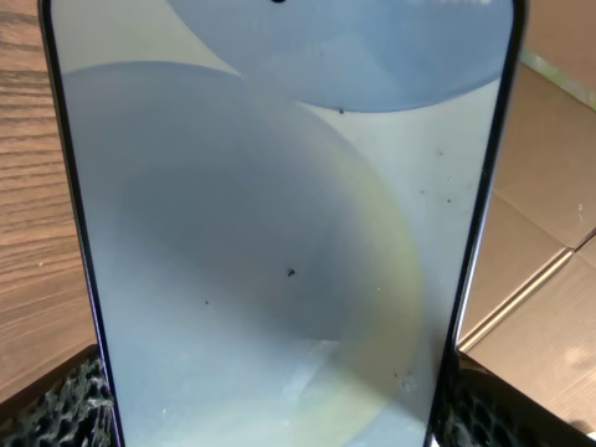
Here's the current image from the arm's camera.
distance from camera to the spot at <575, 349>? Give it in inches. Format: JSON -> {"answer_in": 32.0}
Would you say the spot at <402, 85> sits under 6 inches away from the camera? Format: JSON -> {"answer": true}
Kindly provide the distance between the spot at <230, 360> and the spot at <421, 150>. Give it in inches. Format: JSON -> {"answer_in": 2.2}
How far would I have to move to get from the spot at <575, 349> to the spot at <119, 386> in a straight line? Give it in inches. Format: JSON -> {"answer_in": 37.8}
